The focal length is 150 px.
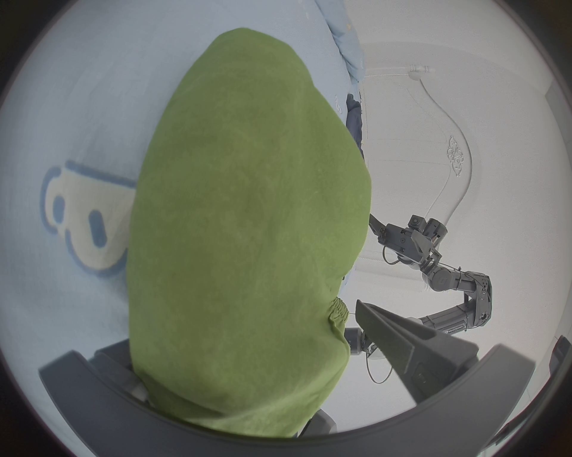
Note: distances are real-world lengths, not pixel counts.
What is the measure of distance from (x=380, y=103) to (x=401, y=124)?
199 millimetres

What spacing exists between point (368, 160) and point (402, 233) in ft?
2.173

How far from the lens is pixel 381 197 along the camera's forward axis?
0.729m

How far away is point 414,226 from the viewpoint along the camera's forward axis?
26.0 cm

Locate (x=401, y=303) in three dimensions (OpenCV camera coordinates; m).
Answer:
(0.611, 0.395, 0.646)

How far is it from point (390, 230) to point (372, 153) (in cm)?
67.3

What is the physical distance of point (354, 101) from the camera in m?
0.393

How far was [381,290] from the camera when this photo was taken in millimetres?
716

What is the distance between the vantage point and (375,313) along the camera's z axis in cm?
7.1

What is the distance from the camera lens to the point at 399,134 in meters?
0.655

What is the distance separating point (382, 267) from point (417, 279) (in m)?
0.205

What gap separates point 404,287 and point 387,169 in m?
0.637

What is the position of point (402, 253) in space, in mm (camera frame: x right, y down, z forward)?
(231, 49, 258)

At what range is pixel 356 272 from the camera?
0.790 m

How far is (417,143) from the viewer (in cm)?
60.5

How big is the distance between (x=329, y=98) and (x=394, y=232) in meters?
0.304

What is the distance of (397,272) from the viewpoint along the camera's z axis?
0.685m

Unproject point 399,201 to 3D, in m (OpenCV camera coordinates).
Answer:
(0.589, -0.138, 0.681)
